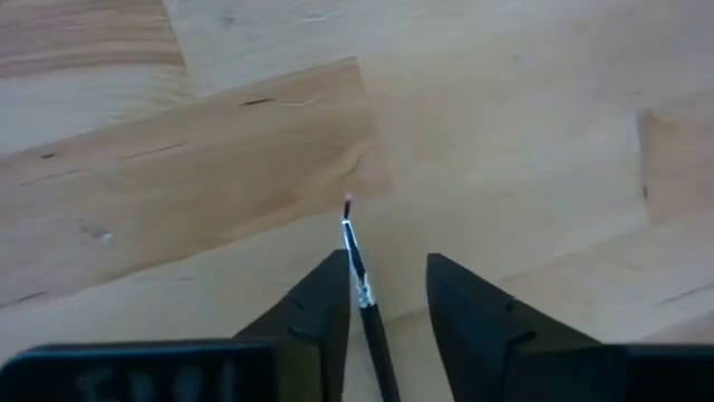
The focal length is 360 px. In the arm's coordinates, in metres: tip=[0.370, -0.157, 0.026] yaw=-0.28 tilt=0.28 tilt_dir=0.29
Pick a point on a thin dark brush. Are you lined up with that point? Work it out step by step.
Thin dark brush: pixel (359, 278)
Where the gripper would land: (382, 254)
Offset right in the picture ≈ -0.008 m
Offset up in the picture ≈ -0.008 m
Picture right, in the arm's axes = (cos(yaw), sin(yaw)) = (cos(-0.28), sin(-0.28)) = (0.961, -0.276)
Picture up, in the arm's axes = (-sin(yaw), cos(yaw)) = (0.276, 0.961)
Move = offset right × picture right + offset up × picture up = -0.008 × (0.961, -0.276) + (-0.008) × (0.276, 0.961) = (-0.010, -0.005) m
Target = tip + move = (0.370, -0.157) + (-0.010, -0.005) = (0.360, -0.162) m
Distance to move = √((-0.010)² + (-0.005)²) = 0.011 m
Lined up (within 0.02 m)? 0.011 < 0.02, so yes
